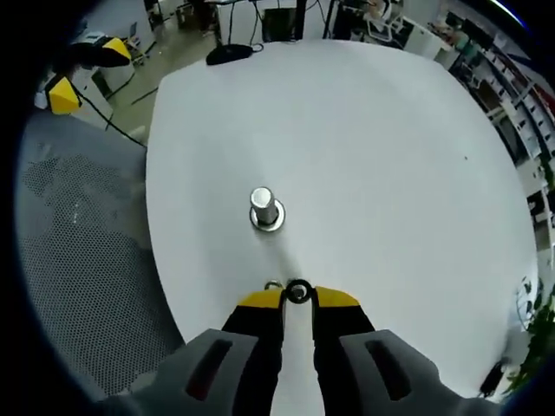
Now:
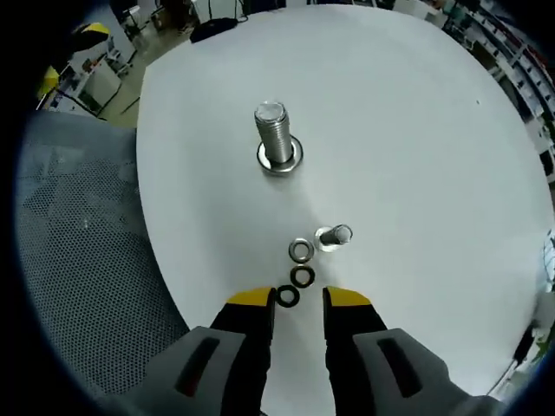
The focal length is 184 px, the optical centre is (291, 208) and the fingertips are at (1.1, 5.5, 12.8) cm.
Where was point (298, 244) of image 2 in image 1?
[274, 286]
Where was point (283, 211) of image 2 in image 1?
[266, 261]
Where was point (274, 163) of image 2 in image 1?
[262, 222]
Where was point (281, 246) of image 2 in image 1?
[261, 285]
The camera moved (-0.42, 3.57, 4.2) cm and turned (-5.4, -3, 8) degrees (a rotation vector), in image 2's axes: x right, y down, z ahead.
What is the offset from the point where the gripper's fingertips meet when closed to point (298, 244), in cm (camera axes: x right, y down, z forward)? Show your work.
Same point in image 1: (274, 286)
Lens distortion: too large to triangulate
Estimated depth ≈ 14.0 cm
Right of the camera = (x − centre x) × depth / focal length = (298 − 291) × 14.0 / 184 = 0.5 cm
Down from the camera = (y − centre y) × depth / focal length = (244 − 208) × 14.0 / 184 = 2.7 cm
From the fingertips = (right, down, depth) − fingertips = (0.5, 2.7, 14.0) − (1.1, 5.5, 12.8) = (-0.6, -2.8, 1.2) cm
Between the fingers? no
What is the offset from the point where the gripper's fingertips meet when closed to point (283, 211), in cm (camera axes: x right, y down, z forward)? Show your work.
Same point in image 1: (266, 261)
Lens distortion: small
Without the rotation = (266, 261) rotated by (5.4, 3, -8) degrees = (282, 245)
Disparity in y = 245 − 211 = 34 px
Pixels from centre = 245 − 208 = 37 px
Depth = (focal length × move down − pixels from centre × move ahead) / disparity = (184 × 3.57 − 37 × 4.2) / 34 = (656.88 − 155.4) / 34 = 501.48 / 34 = 14.7 cm
Right of the camera = (x − centre x) × depth / focal length = (283 − 291) × 14.7 / 184 = -0.6 cm
Down from the camera = (y − centre y) × depth / focal length = (211 − 208) × 14.7 / 184 = 0.2 cm
From the fingertips = (right, down, depth) − fingertips = (-0.6, 0.2, 14.7) − (1.1, 5.5, 12.8) = (-1.7, -5.3, 1.9) cm
Between the fingers? no
